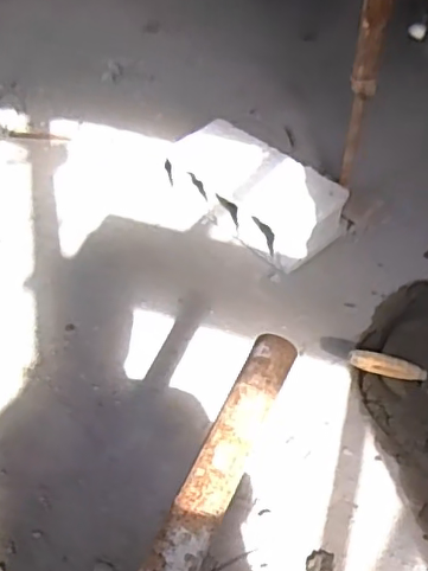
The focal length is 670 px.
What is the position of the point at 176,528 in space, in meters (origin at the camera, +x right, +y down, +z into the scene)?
(-0.034, 0.220, 0.585)

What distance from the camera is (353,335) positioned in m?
1.364

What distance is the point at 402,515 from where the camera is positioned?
1.099 meters

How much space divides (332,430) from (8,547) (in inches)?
23.58

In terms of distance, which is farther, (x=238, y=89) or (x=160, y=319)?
(x=238, y=89)

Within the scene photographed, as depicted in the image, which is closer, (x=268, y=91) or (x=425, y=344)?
(x=425, y=344)

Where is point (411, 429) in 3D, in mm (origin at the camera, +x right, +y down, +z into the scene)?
(343, 253, 1171)

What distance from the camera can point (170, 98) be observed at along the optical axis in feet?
6.195

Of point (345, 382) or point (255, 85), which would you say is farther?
point (255, 85)

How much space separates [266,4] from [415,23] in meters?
0.457

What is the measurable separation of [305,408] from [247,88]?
1032 millimetres

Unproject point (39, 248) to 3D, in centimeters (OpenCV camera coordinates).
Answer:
(-39.8, -8.3, 151.6)

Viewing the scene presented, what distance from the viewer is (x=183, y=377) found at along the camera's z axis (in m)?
1.284

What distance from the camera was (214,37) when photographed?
2.030 m

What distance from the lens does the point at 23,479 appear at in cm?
113.2

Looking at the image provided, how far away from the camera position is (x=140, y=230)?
5.125 feet

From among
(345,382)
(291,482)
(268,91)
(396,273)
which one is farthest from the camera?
(268,91)

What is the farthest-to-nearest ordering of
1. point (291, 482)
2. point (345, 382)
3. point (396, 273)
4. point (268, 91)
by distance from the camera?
point (268, 91) → point (396, 273) → point (345, 382) → point (291, 482)

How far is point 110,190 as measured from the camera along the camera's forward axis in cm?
163.7

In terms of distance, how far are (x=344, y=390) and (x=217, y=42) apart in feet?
3.900

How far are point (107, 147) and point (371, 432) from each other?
98.8cm

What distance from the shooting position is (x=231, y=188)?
59.97 inches

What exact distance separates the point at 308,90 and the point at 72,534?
135.8cm
